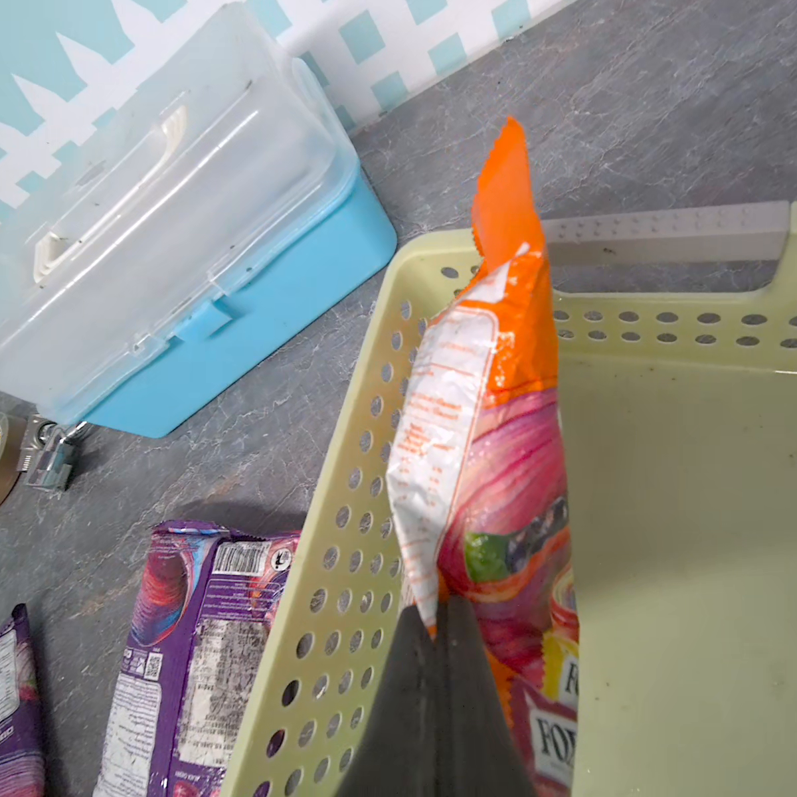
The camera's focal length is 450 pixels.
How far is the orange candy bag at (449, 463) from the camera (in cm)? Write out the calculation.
Physical span ≈ 3.8 cm
Opposite edges: (387, 468), (564, 456)
Span in pixels = sqrt((564 - 387)^2 + (468 - 456)^2) = 177 px
Depth = focal length * physical span / span in pixels = 450 * 3.8 / 177 = 9.7 cm
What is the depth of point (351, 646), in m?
0.19
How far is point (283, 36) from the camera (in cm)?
37.9
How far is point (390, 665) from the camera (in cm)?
7.9
